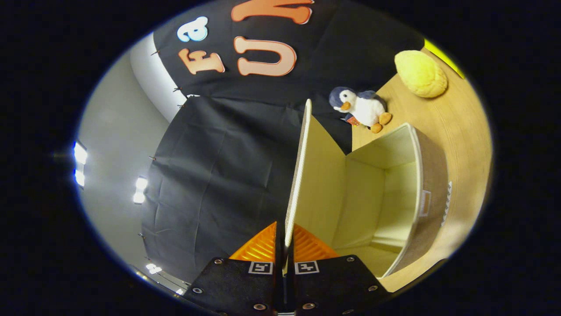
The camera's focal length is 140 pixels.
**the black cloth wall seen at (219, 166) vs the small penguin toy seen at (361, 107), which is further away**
It's the black cloth wall.

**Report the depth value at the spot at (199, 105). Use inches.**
Depth: 43.8 inches.

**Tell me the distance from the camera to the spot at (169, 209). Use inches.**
I'd estimate 31.7 inches.

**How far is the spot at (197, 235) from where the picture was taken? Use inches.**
It's about 29.9 inches away.

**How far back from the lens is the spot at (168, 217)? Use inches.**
Estimated at 30.6 inches.

